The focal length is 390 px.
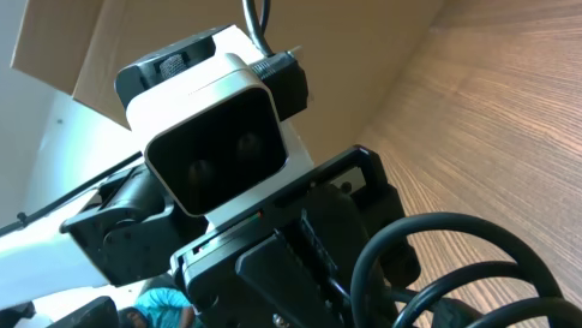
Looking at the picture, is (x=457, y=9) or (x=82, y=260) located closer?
(x=82, y=260)

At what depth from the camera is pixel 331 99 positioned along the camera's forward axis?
2.702 ft

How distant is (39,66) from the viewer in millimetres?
856

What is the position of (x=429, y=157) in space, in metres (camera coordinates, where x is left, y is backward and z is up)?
(-0.192, -0.548, 0.008)

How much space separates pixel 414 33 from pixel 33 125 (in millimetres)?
2535

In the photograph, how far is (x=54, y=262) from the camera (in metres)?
0.25

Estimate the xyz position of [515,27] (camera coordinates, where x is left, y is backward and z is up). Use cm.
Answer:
(-28.9, -50.9, 17.6)

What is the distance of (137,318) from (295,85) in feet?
9.48

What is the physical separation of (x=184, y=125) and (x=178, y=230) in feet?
0.43

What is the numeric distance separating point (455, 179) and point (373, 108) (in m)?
0.39

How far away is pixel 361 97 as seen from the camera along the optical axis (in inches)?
32.39

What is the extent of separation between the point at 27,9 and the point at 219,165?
3.028 feet

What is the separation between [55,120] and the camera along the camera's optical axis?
247.3cm

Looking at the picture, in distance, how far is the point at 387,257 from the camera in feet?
0.57

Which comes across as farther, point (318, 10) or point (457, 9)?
point (318, 10)

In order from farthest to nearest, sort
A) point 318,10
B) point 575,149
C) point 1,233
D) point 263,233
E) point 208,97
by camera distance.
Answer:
point 318,10, point 575,149, point 1,233, point 263,233, point 208,97

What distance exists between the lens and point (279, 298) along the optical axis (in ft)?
0.42

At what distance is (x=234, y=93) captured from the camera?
0.11 metres

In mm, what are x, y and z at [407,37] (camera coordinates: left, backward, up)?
(-230, -782, 249)

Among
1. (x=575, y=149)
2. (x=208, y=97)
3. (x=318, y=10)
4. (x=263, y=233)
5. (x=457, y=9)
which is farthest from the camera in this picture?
(x=318, y=10)

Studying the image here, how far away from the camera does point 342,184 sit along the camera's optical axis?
171 mm

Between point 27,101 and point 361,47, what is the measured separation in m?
2.44

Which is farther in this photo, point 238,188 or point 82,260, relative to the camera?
point 82,260
